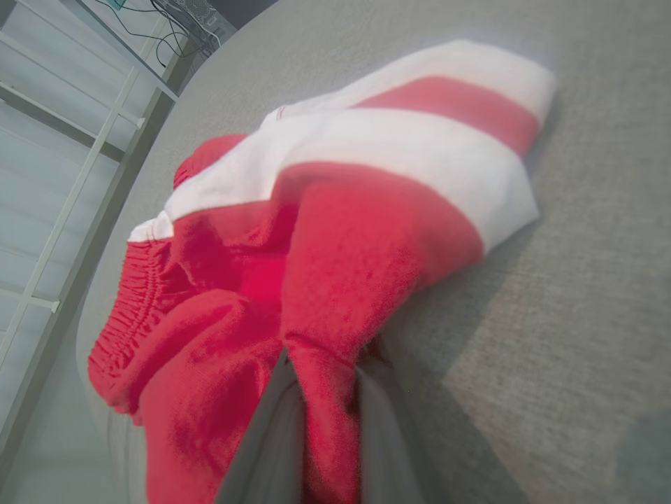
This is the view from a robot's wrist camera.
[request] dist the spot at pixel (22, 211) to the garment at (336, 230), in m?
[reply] approx. 1.797 m
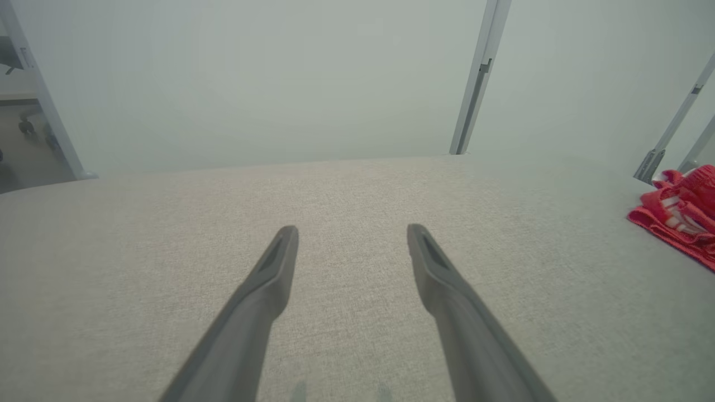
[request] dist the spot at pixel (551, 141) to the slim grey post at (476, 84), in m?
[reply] approx. 0.373 m
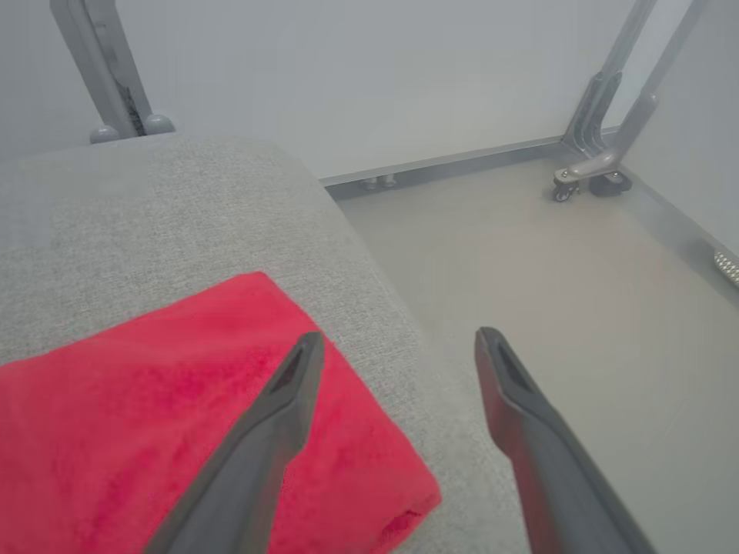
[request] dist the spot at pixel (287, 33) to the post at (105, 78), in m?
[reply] approx. 0.252 m
